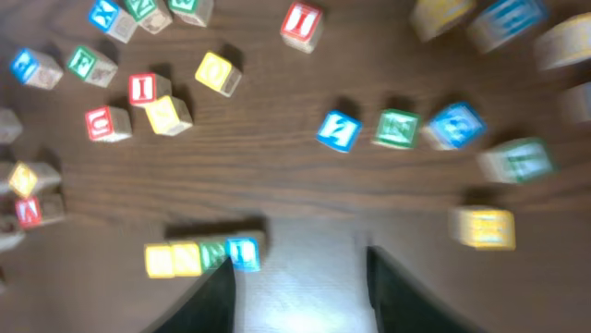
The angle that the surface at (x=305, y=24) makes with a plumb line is 89 deg.
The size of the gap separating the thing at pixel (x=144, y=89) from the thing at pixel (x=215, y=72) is 4.3 centimetres.
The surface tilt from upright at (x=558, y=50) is 5 deg.
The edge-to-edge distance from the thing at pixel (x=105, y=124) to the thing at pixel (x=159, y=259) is 11.8 centimetres.
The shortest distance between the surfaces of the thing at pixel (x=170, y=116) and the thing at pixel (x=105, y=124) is 4.2 centimetres.
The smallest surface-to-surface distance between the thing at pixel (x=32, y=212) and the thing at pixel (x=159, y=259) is 13.0 centimetres.
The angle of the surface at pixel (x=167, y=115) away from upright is 88 deg.
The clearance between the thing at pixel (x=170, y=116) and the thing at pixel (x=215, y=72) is 3.0 centimetres.
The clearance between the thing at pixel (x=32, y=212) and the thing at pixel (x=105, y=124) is 9.5 centimetres.
